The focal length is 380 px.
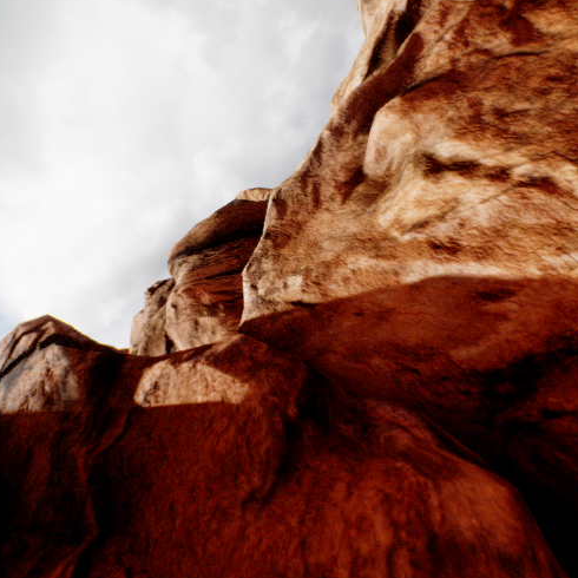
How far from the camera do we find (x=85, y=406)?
4.59 meters

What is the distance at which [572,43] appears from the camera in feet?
20.2

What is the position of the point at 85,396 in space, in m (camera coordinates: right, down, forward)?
(-2.56, 1.34, 4.72)

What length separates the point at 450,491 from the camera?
8.64 ft

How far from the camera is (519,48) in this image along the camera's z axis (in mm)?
6503

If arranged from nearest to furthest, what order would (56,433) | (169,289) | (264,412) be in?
(264,412) < (56,433) < (169,289)

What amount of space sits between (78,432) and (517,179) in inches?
263

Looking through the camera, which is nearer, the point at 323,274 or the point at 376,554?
the point at 376,554

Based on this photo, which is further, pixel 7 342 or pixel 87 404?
pixel 7 342

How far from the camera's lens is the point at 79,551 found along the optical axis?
3.21 m

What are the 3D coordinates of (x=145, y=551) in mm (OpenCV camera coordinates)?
(-1141, 2059, 3073)

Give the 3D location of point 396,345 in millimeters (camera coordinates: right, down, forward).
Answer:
(1611, 820, 5843)

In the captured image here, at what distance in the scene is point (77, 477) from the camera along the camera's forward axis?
3.64 m

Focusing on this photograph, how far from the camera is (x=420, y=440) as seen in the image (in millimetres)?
3494

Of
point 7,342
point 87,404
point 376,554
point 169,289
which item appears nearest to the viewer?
point 376,554

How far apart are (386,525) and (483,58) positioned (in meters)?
7.64

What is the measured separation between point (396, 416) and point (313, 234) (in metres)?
4.67

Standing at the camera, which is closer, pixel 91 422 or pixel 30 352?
pixel 91 422

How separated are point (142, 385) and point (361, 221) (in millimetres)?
4800

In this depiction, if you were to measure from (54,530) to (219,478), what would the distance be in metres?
1.77

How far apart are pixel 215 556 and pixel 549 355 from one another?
439 centimetres

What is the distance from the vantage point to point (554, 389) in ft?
14.9

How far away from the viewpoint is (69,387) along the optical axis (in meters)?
4.85
